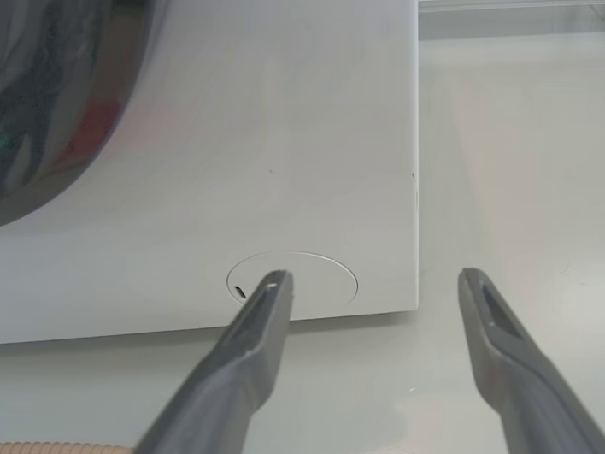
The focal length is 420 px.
Prompt: Estimate how far the surface at <5, 251> lies from the surface at <419, 113> in the physical scene.
Response: 57.7 cm

Prompt: Camera-to-surface at <572, 117> range?
Response: 62.0 cm

Prompt: I'd like to know which is nearer the camera: the surface at <14, 189> or the surface at <128, 22>.
Response: the surface at <128, 22>

Prompt: Depth to the surface at <5, 251>, please.
Response: 36.2 cm

Prompt: From the camera, how far is the surface at <127, 43>?
Response: 21.7 cm

